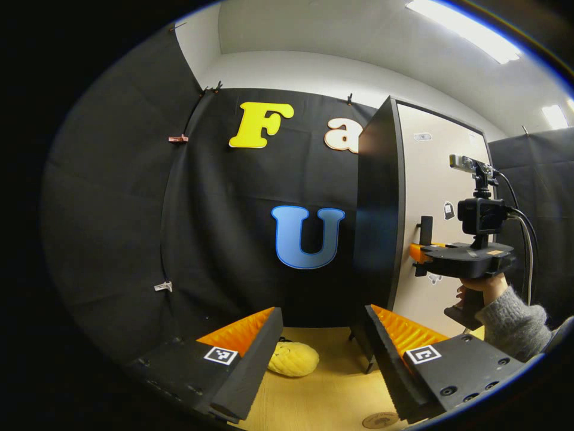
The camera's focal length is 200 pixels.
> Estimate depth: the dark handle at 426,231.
0.310 m.
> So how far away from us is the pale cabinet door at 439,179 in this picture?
About 0.339 m from the camera.
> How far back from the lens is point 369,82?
The depth is 0.970 m.
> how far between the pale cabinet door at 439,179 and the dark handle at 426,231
My estimate is 0.160 m.
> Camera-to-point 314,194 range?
0.842 m.
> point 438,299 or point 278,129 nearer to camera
I'd say point 438,299.
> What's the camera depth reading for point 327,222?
The camera is 0.835 m from point 327,222.
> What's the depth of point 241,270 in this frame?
About 0.793 m.
